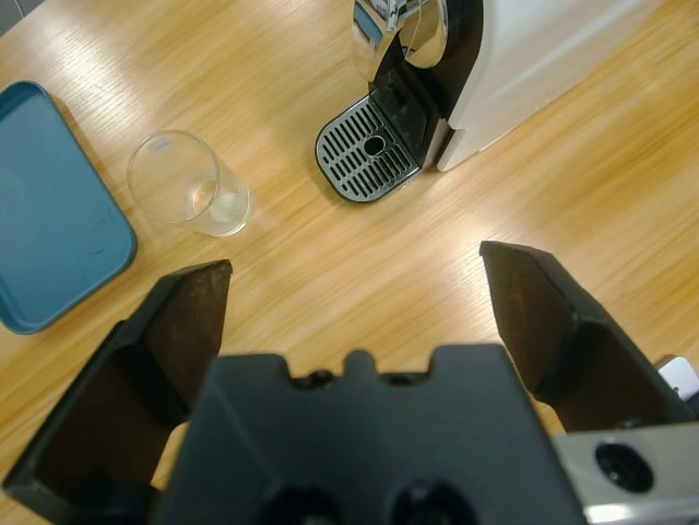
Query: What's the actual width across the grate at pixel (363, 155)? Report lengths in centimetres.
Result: 7.3 centimetres
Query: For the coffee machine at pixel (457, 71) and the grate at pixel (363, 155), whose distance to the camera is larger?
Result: the grate
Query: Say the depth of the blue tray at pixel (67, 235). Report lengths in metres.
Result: 0.330 metres
